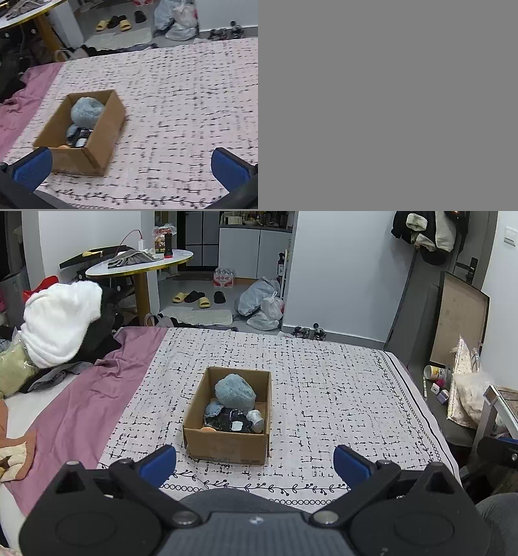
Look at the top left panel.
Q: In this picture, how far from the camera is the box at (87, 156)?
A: Somewhere near 476 mm.
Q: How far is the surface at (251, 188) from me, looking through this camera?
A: Roughly 71 mm from the viewpoint.
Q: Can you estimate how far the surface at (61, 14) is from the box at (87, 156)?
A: roughly 1812 mm
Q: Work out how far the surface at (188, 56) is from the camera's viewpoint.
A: It's roughly 805 mm from the lens.
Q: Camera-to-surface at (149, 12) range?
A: The depth is 2481 mm.
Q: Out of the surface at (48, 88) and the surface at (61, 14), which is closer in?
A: The surface at (48, 88) is in front.
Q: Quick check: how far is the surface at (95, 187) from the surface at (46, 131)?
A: It's about 182 mm.
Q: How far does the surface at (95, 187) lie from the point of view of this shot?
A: 506 mm from the camera.
